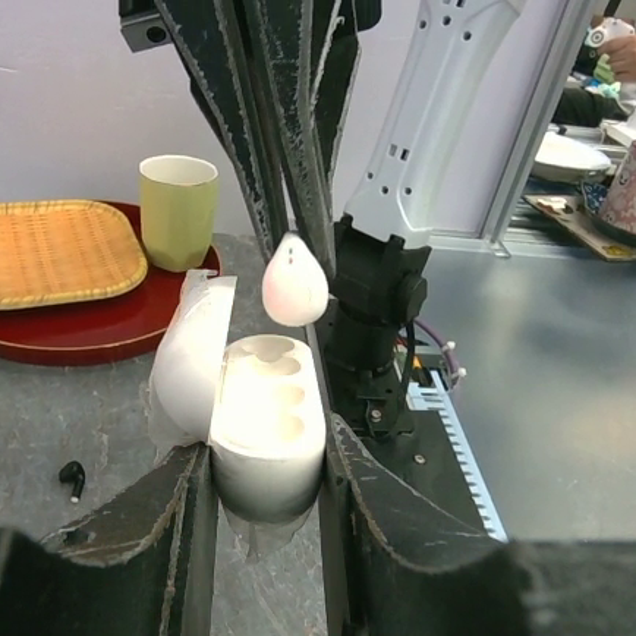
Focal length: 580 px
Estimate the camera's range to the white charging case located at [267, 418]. 11.9 centimeters
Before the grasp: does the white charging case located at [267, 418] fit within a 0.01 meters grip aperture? no
